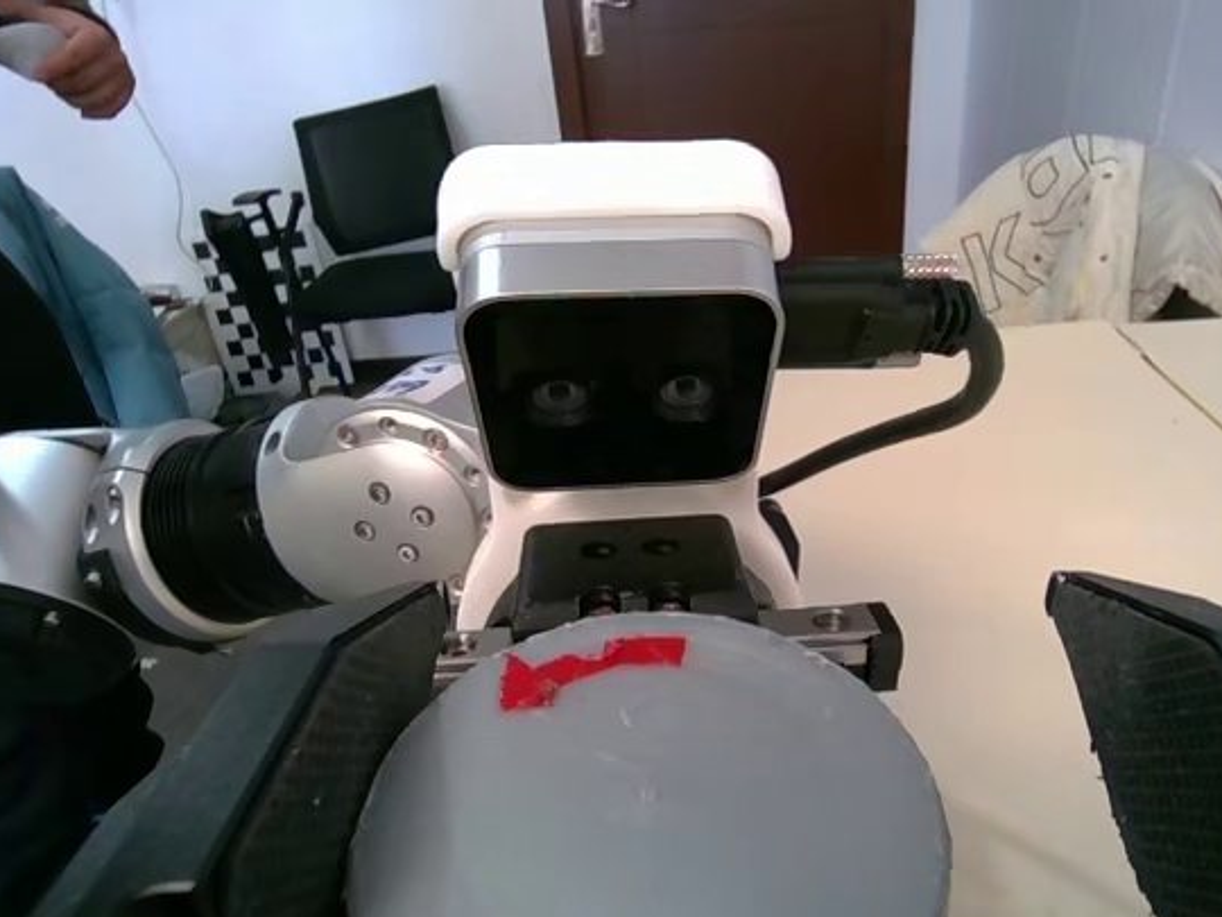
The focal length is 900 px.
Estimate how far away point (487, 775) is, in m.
0.08
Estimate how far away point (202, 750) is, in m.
0.06
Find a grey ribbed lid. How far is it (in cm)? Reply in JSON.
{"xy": [670, 877], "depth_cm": 6.8}
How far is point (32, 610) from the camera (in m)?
0.23
